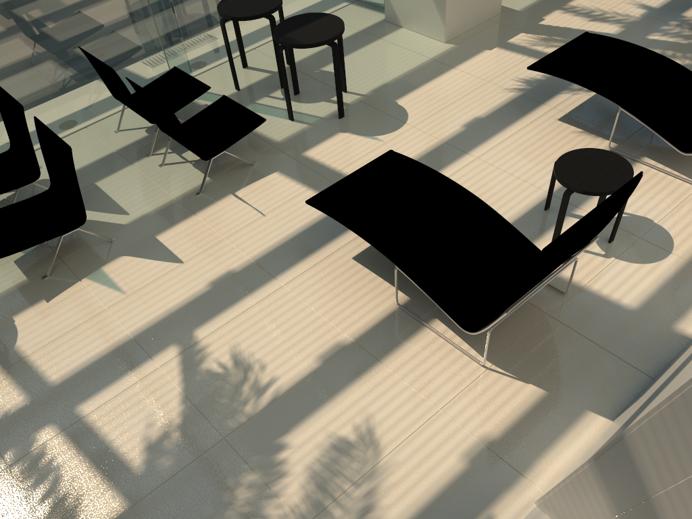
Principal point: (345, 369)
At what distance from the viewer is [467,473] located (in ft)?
11.4

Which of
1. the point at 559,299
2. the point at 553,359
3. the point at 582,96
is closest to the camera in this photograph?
the point at 553,359

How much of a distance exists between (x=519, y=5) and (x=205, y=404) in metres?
6.53

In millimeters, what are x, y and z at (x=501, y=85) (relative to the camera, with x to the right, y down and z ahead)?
(1625, -2959, 6146)

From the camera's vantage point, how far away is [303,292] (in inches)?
178

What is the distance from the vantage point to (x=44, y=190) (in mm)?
5671

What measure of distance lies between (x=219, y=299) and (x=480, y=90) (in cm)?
370

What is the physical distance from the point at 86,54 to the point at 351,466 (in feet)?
15.6

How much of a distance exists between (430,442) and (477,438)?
0.94 feet

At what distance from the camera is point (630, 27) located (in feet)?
21.9

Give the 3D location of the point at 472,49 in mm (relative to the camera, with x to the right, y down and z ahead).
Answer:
(1428, -3620, 6676)

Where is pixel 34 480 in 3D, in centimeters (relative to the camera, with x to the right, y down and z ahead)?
(-196, 70, 371)

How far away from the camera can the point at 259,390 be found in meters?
3.99

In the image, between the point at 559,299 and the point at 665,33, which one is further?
the point at 665,33

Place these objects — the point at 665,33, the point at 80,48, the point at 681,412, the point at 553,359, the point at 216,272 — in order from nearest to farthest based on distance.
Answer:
the point at 681,412 → the point at 553,359 → the point at 216,272 → the point at 80,48 → the point at 665,33

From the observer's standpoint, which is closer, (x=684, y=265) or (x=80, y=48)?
(x=684, y=265)

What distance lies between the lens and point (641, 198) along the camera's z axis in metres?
4.87

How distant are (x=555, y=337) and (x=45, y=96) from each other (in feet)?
17.9

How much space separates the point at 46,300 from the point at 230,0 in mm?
3802

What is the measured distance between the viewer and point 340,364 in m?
4.07

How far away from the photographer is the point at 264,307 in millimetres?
4468

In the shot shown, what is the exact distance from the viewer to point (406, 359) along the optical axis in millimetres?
4048
